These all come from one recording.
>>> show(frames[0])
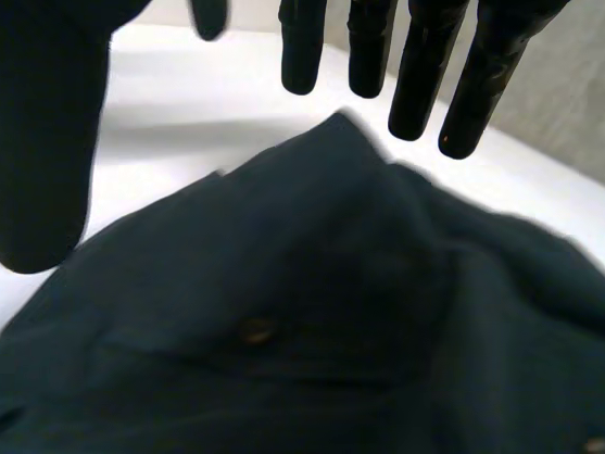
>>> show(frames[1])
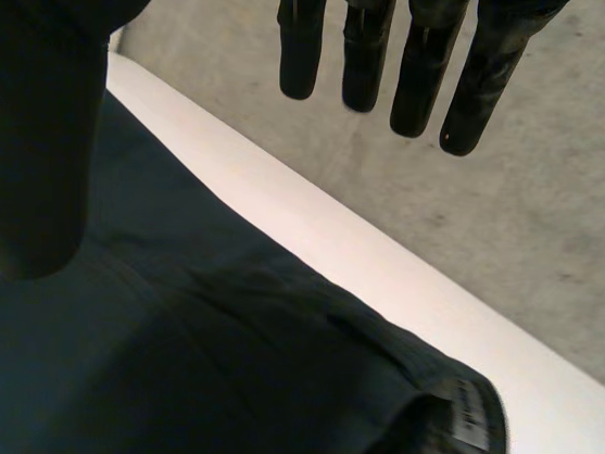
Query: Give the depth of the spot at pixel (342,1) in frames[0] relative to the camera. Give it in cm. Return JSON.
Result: {"result_cm": 89.7}
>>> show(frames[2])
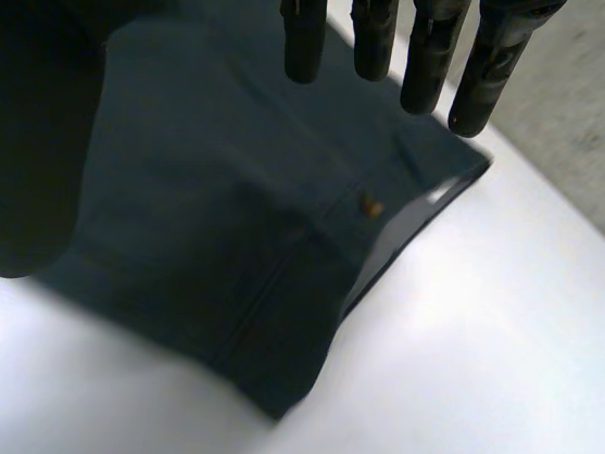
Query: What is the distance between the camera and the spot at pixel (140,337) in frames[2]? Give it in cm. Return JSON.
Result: {"result_cm": 17.8}
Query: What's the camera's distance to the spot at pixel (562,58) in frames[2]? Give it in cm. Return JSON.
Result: {"result_cm": 58.2}
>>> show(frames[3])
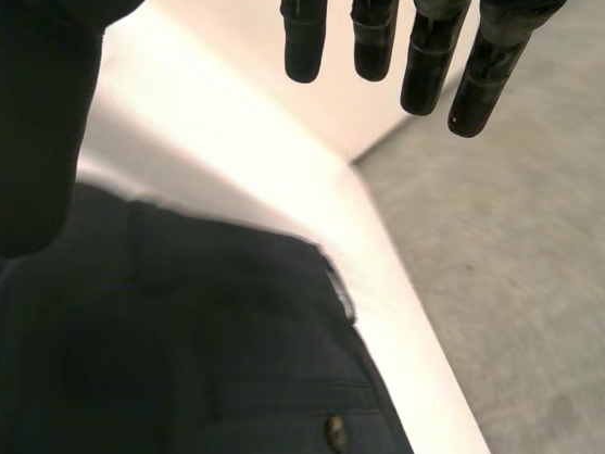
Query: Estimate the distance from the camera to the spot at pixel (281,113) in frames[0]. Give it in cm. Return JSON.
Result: {"result_cm": 53.4}
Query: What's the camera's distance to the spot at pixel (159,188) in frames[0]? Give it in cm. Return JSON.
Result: {"result_cm": 34.6}
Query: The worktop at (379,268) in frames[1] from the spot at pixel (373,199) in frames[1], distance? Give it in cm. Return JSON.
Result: {"result_cm": 17.6}
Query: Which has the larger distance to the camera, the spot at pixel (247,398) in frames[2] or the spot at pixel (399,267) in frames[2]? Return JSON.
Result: {"result": "spot at pixel (399,267) in frames[2]"}
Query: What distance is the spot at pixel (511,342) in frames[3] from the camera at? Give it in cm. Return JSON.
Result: {"result_cm": 62.1}
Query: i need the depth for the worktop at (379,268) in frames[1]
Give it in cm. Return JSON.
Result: {"result_cm": 62.6}
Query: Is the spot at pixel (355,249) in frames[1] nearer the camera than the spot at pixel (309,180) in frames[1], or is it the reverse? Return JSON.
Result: {"result": "spot at pixel (355,249) in frames[1]"}
